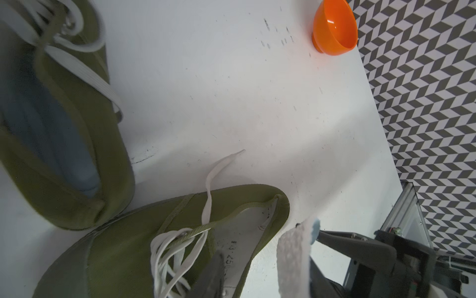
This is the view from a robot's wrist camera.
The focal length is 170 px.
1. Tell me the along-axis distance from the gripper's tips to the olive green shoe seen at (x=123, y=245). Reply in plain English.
In the pointing direction, the distance still to close between the jaws and the olive green shoe seen at (x=123, y=245) is 1.8 inches.
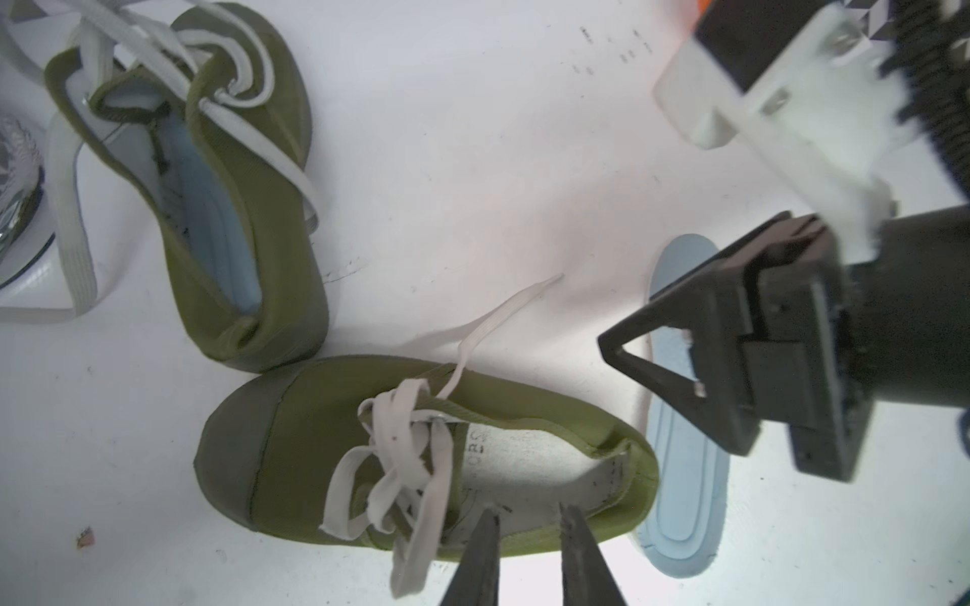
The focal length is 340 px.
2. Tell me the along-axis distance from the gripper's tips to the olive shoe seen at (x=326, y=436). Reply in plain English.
In the pointing direction, the distance still to close between the jaws and the olive shoe seen at (x=326, y=436) is 3.4 inches.
